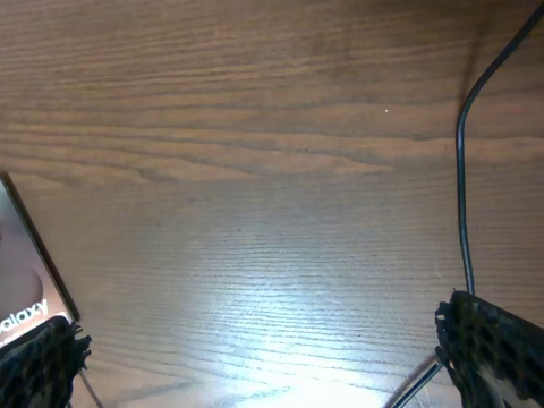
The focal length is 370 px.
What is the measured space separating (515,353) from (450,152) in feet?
0.735

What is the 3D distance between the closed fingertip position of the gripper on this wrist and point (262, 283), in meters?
0.214

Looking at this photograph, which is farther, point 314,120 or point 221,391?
point 221,391

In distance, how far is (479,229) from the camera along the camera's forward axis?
0.273 metres

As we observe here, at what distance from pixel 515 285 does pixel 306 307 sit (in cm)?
15.0

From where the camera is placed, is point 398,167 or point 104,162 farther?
point 104,162

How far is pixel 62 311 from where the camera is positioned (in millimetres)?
334

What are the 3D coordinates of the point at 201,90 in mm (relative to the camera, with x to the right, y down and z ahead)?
(-59, -94, 299)

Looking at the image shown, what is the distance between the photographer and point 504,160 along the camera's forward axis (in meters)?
0.266

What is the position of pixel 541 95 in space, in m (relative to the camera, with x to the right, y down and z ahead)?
(0.180, -0.073, 0.258)

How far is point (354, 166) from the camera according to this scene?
28.4 centimetres

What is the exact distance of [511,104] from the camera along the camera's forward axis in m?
0.262

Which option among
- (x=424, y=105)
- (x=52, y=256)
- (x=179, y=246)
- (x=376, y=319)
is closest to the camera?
(x=424, y=105)

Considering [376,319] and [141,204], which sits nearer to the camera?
[376,319]

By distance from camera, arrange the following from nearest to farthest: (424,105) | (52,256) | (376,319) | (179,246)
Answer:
1. (424,105)
2. (376,319)
3. (179,246)
4. (52,256)

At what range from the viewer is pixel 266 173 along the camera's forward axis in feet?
0.972

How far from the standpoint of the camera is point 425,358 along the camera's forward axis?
28.9cm

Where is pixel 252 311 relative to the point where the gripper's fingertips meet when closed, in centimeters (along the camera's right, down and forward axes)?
(-1.0, 5.6, 21.5)

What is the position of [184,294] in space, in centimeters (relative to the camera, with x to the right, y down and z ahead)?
(-7.8, 7.9, 32.0)

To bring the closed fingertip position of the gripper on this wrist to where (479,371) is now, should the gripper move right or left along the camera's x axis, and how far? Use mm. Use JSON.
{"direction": "right", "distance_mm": 53}

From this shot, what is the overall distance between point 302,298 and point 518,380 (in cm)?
23.4

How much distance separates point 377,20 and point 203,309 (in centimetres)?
26.8

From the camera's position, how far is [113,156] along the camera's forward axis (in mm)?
319

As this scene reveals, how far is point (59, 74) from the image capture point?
1.055 feet

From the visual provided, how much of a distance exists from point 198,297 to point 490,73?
28.0cm

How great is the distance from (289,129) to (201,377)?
230 millimetres

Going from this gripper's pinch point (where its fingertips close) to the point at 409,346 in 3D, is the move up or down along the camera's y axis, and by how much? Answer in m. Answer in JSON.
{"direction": "down", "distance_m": 0.075}
